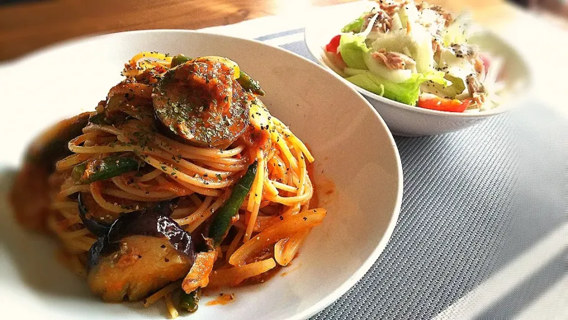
Prompt: Tell me how wide the spaghetti is. [cm] Leave out the unit.
Response: 15.8

Prompt: Estimate the actual length of the bowl rim at x=428, y=111. [cm] Leave out the unit.
Response: 14.0

Prompt: how wide the sliced eggplant at x=139, y=255 is, in cm? Leave out the unit.
Response: 5.1

